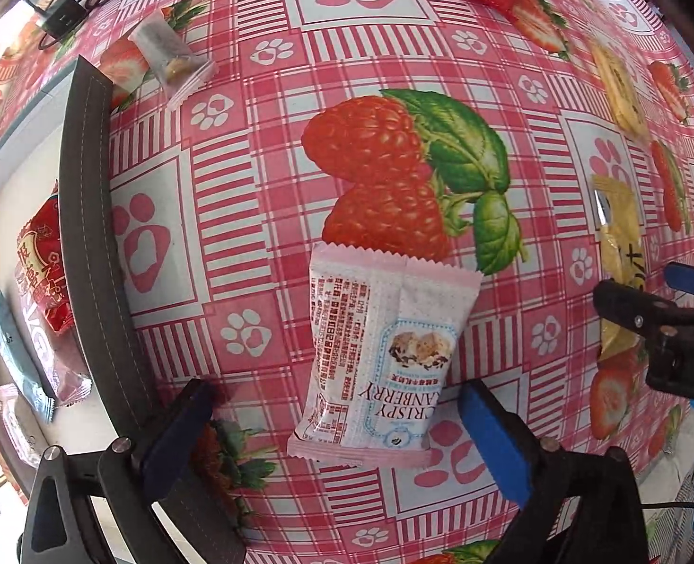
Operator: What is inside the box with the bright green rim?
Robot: The box's rim is dark grey, not green; it holds several snack packets.
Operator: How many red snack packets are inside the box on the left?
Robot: There is one red packet in the box.
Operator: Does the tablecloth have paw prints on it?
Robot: Yes, the tablecloth has paw prints on it.
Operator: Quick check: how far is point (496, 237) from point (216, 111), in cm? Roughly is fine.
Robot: The actual distance between point (496, 237) and point (216, 111) is close to 17 cm.
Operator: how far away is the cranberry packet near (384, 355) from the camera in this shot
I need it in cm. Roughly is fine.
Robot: The z-distance from the camera to the cranberry packet near (384, 355) is 12 cm.
